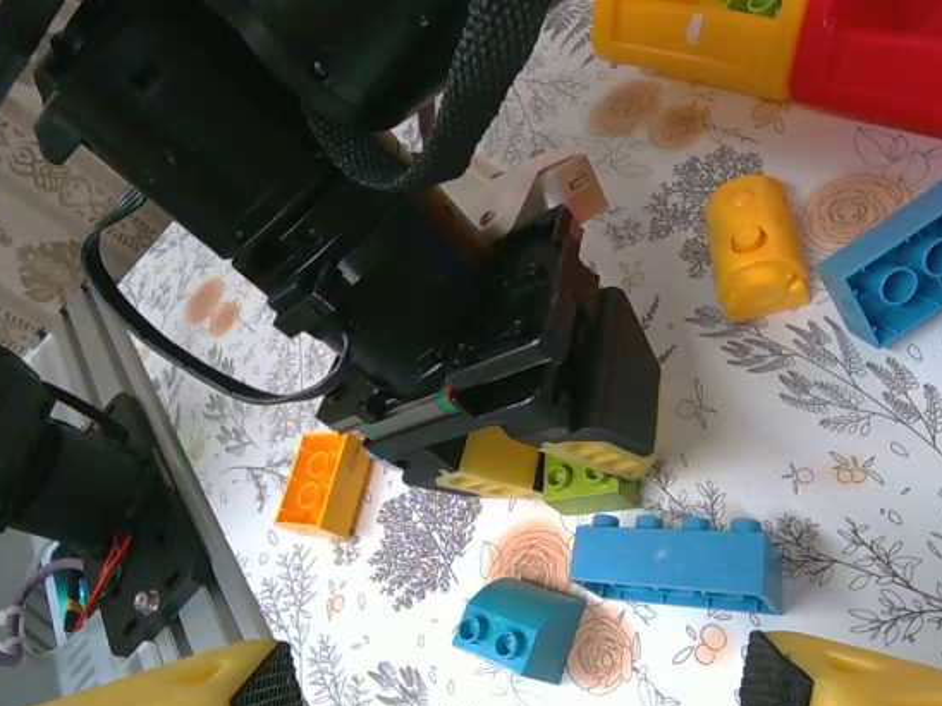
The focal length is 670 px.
### Is it the orange brick seen at (322, 480) or the sloped blue brick seen at (514, 627) that's closer to the camera?
the sloped blue brick

### Is it the rounded yellow-orange brick seen at (757, 246) or the long blue brick seen at (676, 566) that's closer to the camera?
the long blue brick

### To pick up the sloped blue brick seen at (514, 627), how wide is it across? Report lengths in mm.
41 mm

### How far back from the lens is the blue eight-stud brick seen at (937, 249)? Report lengths in mm.
224 mm

